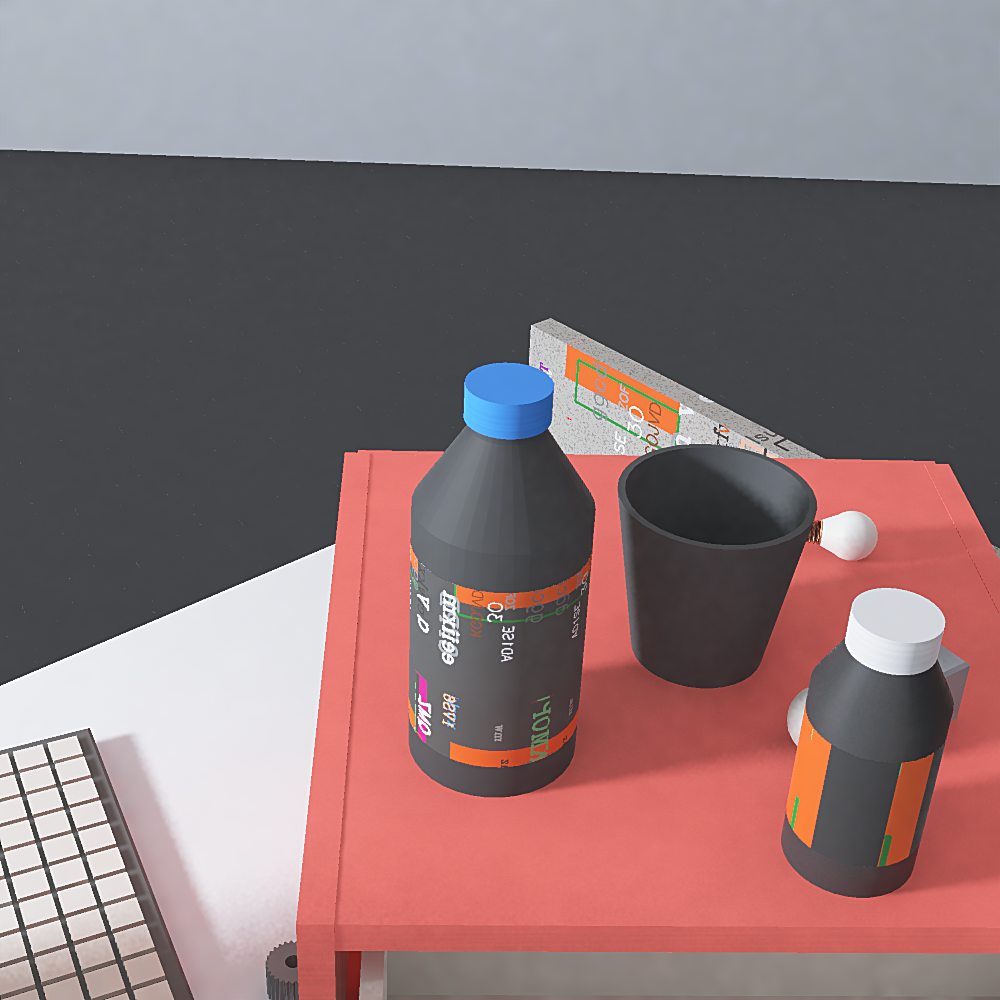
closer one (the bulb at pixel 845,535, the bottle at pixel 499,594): the bottle
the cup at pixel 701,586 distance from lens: 60.3 centimetres
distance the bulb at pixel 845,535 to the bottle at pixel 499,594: 23.8 centimetres
